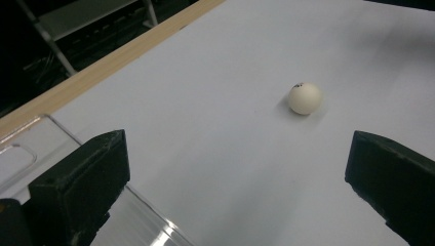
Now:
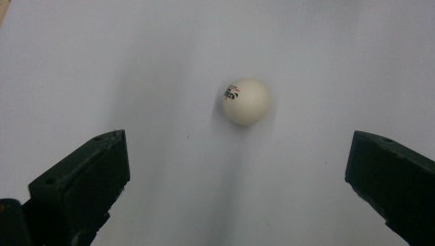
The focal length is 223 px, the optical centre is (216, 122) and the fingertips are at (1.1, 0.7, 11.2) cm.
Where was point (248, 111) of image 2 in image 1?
[305, 97]
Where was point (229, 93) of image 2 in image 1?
[296, 85]
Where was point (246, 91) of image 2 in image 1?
[307, 86]
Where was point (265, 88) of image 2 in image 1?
[320, 93]
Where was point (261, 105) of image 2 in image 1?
[315, 99]
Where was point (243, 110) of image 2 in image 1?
[302, 95]
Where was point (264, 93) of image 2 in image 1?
[318, 92]
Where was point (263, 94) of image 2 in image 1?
[317, 93]
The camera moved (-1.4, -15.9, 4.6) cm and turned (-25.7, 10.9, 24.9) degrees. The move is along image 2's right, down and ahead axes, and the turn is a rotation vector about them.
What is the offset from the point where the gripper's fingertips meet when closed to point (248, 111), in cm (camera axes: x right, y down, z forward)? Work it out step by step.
Same point in image 1: (305, 97)
Lens distortion: small
Corrected for the turn = (305, 97) rotated by (25.7, -10.9, -24.9) degrees = (227, -44)
Parallax in y = -44 − 111 = -155 px
Pixels from centre = -44 − 122 = -166 px
Depth = (focal length × move down − pixels from centre × move ahead) / parallax = (223 × (-15.9) − (-166) × 4.6) / (-155) = (-3545.7 − (-763.6)) / (-155) = -2782.1 / (-155) = 17.9 cm
Right of the camera = (x − centre x) × depth / focal length = (248 − 216) × 17.9 / 223 = 2.6 cm
Down from the camera = (y − centre y) × depth / focal length = (111 − 122) × 17.9 / 223 = -0.9 cm
Offset = (right, down, depth) − fingertips = (2.6, -0.9, 17.9) − (1.1, 0.7, 11.2) = (1.5, -1.6, 6.7) cm
Between the fingers? no
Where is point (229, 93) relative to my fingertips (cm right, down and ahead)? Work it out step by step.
Same point in image 1: (296, 85)
Lens distortion: small
Corrected for the turn = (296, 85) rotated by (25.7, -10.9, -24.9) degrees = (213, -57)
Parallax in y = -57 − 93 = -150 px
Pixels from centre = -57 − 122 = -179 px
Depth = (focal length × move down − pixels from centre × move ahead) / parallax = (223 × (-15.9) − (-179) × 4.6) / (-150) = (-3545.7 − (-823.4)) / (-150) = -2722.3 / (-150) = 18.1 cm
Right of the camera = (x − centre x) × depth / focal length = (229 − 216) × 18.1 / 223 = 1.1 cm
Down from the camera = (y − centre y) × depth / focal length = (93 − 122) × 18.1 / 223 = -2.4 cm
Offset = (right, down, depth) − fingertips = (1.1, -2.4, 18.1) − (1.1, 0.7, 11.2) = (0.0, -3.1, 6.9) cm
Between the fingers? no
